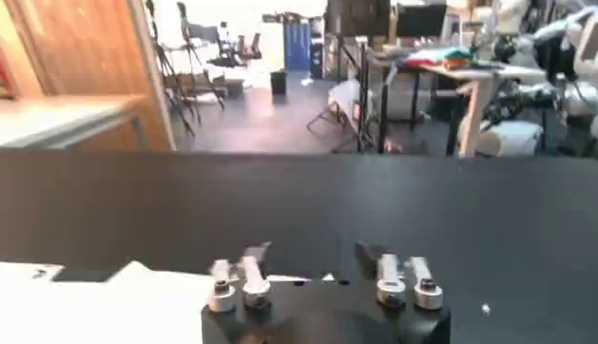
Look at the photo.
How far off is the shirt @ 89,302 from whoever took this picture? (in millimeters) It's roughly 259 mm from the lens.
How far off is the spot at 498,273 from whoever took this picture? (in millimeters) It's roughly 272 mm from the lens.
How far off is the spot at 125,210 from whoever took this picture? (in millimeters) It's roughly 398 mm from the lens.
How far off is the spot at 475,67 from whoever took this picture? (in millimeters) It's roughly 1436 mm from the lens.
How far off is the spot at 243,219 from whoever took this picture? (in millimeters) It's roughly 366 mm from the lens.
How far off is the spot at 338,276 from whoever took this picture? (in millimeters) It's roughly 278 mm from the lens.
